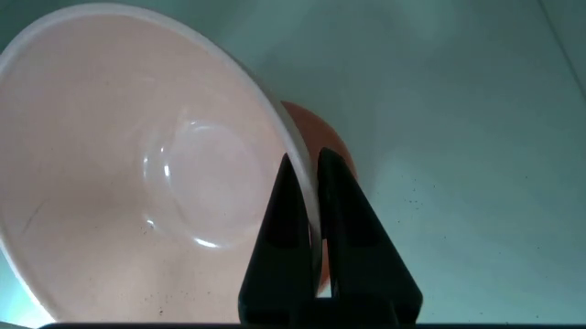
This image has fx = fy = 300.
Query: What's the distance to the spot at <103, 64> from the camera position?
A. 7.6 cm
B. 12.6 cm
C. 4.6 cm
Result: B
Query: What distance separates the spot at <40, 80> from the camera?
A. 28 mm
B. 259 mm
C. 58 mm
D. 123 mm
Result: D
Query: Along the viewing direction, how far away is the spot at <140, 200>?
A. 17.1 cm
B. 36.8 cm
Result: A
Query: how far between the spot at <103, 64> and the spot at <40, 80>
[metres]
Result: 0.026 m
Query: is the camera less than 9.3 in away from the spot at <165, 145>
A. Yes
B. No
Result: A
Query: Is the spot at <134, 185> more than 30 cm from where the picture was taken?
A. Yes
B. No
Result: B
